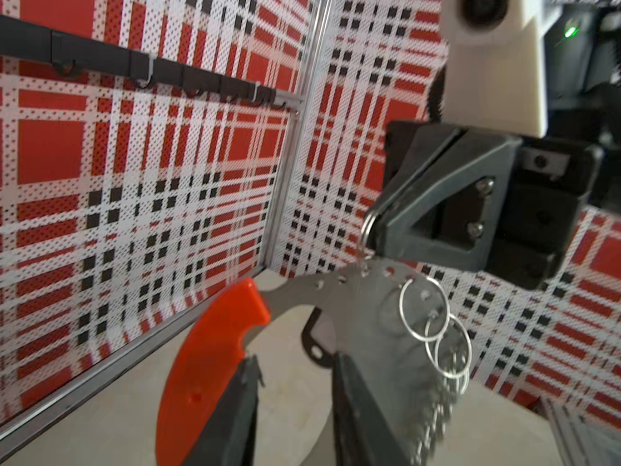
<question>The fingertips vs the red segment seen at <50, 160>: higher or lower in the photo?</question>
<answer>lower</answer>
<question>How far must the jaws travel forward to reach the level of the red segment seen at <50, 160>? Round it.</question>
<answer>28 centimetres</answer>
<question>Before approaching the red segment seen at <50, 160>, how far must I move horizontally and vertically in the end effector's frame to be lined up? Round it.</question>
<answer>28 centimetres to the left, 4 centimetres down</answer>
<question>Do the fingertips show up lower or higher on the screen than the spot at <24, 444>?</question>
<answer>higher</answer>
